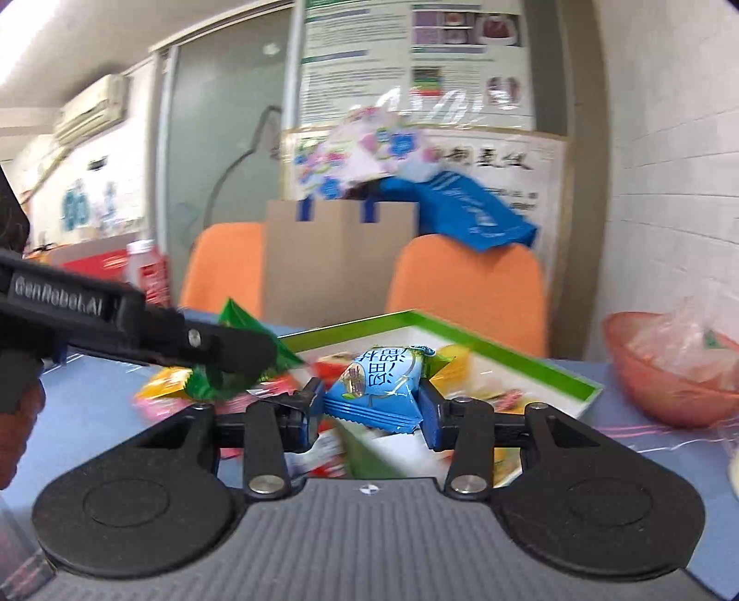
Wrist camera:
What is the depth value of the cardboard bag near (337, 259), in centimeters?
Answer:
around 86.6cm
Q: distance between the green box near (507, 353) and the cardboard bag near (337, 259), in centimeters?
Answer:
around 59.8cm
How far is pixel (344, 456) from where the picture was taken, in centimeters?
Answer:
around 23.0cm
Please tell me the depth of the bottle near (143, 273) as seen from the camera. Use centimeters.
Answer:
around 47.9cm
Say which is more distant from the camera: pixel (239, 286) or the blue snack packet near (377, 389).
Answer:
pixel (239, 286)
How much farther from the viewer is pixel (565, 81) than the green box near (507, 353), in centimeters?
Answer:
around 42.3cm
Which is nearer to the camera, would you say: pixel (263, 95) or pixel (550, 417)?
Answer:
pixel (550, 417)
